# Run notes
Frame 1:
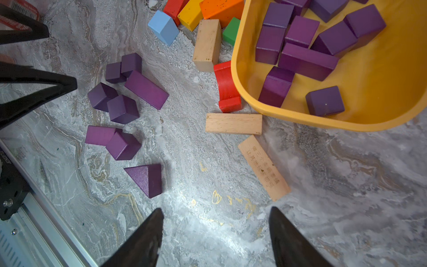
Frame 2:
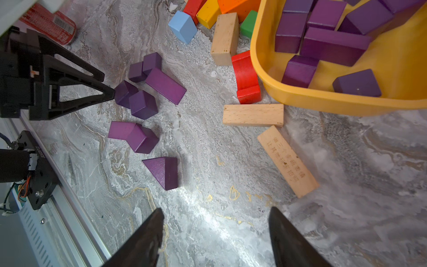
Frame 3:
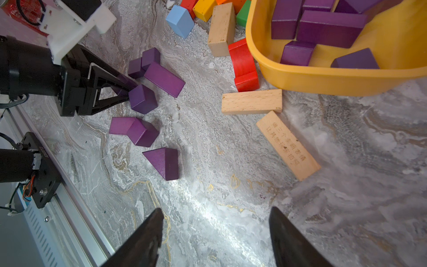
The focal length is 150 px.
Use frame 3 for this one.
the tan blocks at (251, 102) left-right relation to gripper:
right
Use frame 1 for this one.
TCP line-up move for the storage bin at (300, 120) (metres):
right 0.076 / up 0.037
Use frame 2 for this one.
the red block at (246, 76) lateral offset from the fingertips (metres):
right 0.043
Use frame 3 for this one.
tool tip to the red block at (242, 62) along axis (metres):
0.159
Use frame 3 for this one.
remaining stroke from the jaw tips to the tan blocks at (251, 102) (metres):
0.122
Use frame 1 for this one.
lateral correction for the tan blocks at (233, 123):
right
